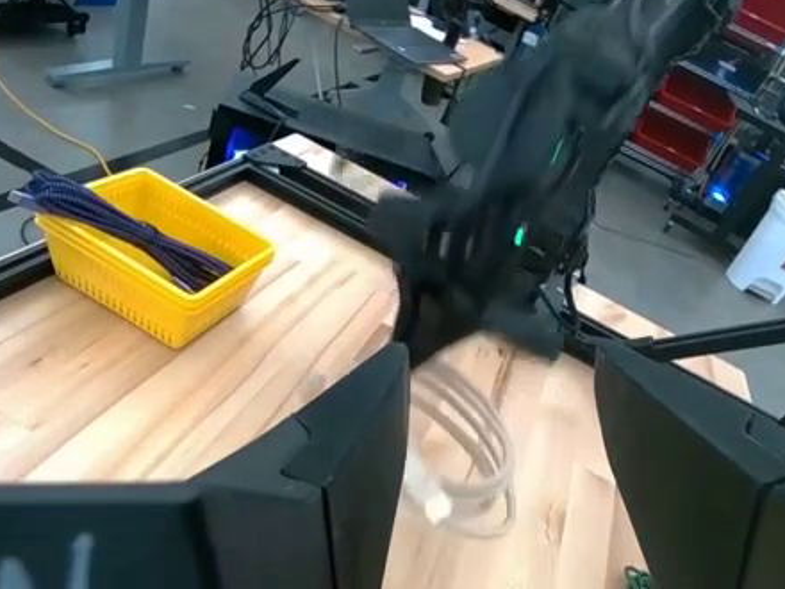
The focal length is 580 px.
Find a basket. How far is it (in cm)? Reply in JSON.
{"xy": [102, 266], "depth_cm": 44.5}
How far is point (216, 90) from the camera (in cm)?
293.0
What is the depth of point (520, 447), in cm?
54.1
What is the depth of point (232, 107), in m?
1.27
